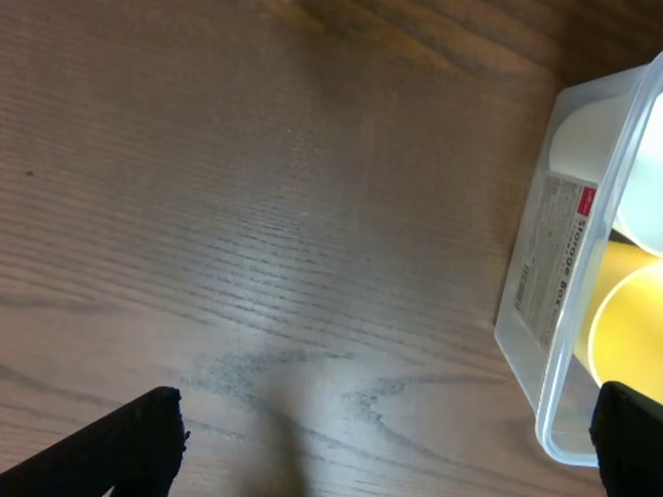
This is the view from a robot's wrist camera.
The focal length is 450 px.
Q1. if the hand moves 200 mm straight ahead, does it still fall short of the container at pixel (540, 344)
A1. no

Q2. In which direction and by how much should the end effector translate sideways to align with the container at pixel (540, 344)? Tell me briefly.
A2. Estimate: 77 mm right.

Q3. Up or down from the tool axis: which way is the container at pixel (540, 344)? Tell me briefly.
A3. Move down.

